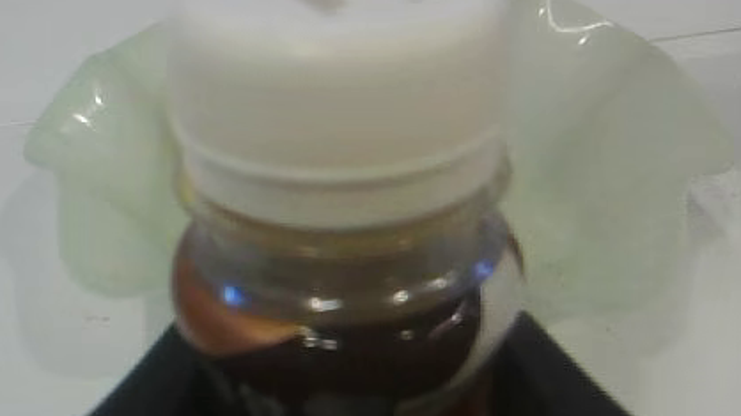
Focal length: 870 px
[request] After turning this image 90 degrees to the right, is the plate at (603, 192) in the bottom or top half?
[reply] Bottom.
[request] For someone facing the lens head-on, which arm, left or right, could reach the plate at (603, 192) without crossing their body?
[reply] Left.
